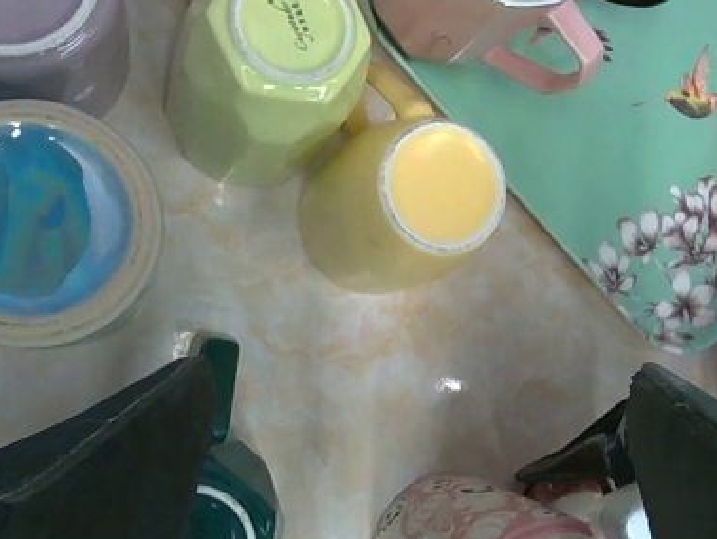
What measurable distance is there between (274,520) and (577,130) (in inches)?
11.49

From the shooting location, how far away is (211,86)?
0.957 feet

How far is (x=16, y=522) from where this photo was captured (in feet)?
0.27

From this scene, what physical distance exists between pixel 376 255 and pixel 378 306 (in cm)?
8.4

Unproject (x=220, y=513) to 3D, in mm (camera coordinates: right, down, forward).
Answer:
(-48, 85, 260)

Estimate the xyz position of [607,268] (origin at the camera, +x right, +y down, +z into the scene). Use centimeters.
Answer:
(15.1, -0.1, 43.7)

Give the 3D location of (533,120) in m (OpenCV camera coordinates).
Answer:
(0.104, -0.087, 0.431)

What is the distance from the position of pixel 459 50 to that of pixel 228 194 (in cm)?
13.7

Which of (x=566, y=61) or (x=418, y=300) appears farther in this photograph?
(x=566, y=61)

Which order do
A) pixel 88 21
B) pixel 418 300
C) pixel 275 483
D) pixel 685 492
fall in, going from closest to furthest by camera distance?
pixel 685 492, pixel 88 21, pixel 275 483, pixel 418 300

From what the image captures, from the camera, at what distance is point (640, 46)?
45.5 cm

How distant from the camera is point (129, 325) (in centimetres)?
36.6

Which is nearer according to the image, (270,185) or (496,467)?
(270,185)

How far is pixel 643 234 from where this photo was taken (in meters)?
0.45

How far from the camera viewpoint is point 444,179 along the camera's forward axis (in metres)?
0.30

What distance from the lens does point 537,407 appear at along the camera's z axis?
42.1cm

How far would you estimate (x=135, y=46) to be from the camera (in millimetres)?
378

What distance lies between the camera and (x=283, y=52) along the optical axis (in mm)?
283

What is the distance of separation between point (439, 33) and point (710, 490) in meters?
0.29

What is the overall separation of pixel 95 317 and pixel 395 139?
0.13m

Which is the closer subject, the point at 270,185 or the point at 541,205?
the point at 270,185

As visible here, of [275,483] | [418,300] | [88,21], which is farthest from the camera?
[418,300]

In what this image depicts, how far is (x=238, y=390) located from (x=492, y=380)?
0.14 meters
